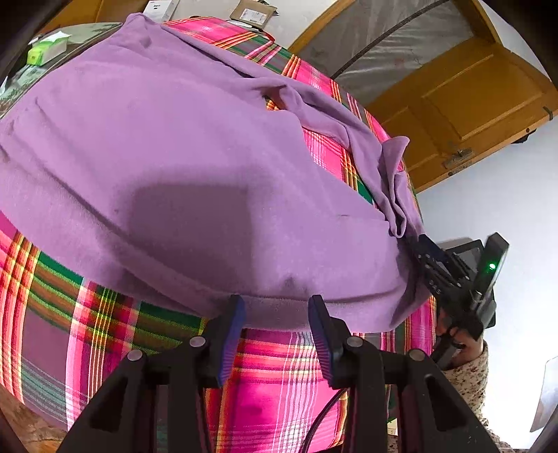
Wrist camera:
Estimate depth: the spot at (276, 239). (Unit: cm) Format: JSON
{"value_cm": 15.1}

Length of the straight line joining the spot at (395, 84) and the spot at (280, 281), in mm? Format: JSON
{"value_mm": 1900}

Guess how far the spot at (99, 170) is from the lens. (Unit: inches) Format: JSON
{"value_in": 3.7}

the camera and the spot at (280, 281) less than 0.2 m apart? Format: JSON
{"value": true}

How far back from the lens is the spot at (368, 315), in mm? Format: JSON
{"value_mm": 189}

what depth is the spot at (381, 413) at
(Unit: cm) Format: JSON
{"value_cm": 4.1}

